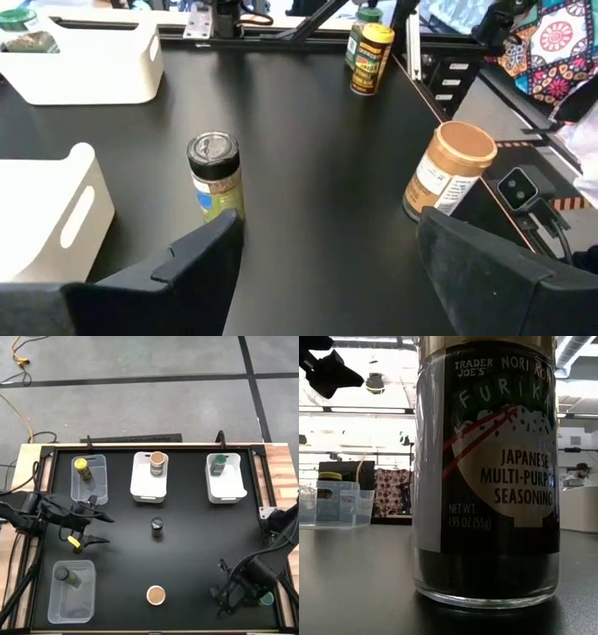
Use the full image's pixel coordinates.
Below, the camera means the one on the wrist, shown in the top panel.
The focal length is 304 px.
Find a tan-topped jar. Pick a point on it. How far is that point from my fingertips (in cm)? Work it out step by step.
Where the fingertips would meet: at (330, 223), depth ≈ 11.0 cm
Tan-topped jar: at (449, 168), depth ≈ 29.3 cm
Forward = object depth − fingertip depth = 29.3 − 11.0 = 18.3 cm
Right of the fingertips ≈ 13.4 cm
Down from the fingertips ≈ -2.1 cm
Straight-line distance = √(forward² + right² + down²) = √(18.3² + 13.4² + (-2.1)²) = 22.8 cm
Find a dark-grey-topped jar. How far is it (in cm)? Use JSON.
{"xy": [215, 173], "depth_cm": 25.7}
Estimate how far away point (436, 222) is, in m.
0.090
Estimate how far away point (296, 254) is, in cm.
31.7
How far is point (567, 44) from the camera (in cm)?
184.5
